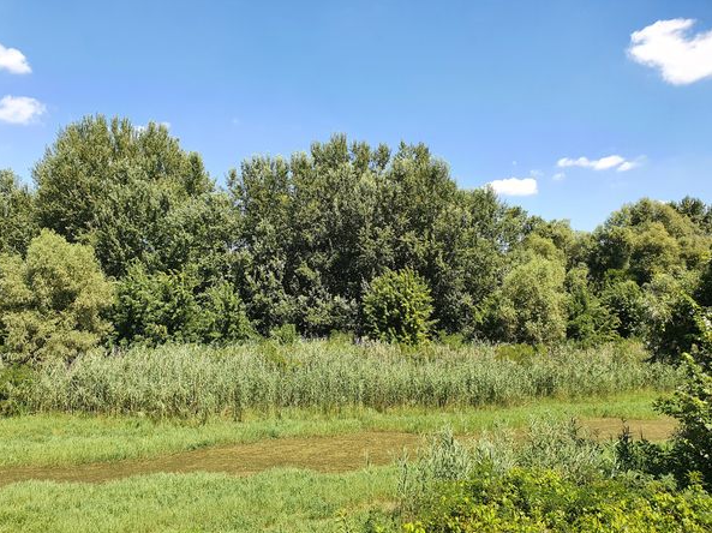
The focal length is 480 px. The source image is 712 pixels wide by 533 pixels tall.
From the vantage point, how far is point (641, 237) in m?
36.9

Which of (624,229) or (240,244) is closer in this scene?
(240,244)

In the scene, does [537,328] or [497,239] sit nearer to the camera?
[537,328]

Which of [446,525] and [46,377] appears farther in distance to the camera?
[46,377]

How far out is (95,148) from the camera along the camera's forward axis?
86.5ft

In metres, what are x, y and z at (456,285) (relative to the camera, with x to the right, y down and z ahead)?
(4.91, 0.90, 23.55)

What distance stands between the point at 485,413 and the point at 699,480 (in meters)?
7.20

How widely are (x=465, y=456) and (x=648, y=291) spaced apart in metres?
5.33

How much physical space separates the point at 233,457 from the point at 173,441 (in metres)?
1.55

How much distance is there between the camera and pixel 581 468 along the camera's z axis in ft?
18.6

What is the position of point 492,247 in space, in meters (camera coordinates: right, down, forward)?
(7.13, -0.97, 25.22)

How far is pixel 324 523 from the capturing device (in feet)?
18.2

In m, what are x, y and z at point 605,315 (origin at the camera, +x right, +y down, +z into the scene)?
(12.67, 2.46, 24.57)

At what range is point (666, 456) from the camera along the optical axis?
6134 mm

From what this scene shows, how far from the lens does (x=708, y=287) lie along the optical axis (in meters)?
7.27

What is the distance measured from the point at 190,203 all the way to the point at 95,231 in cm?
463

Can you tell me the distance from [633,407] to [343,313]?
503 inches

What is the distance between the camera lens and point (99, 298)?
1622 cm

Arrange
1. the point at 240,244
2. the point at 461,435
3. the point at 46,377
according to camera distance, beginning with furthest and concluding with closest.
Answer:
the point at 240,244, the point at 46,377, the point at 461,435

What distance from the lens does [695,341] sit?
23.9ft

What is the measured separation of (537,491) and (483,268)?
2039cm

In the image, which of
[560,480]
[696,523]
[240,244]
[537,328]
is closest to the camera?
[696,523]

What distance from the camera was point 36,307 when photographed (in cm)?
1529
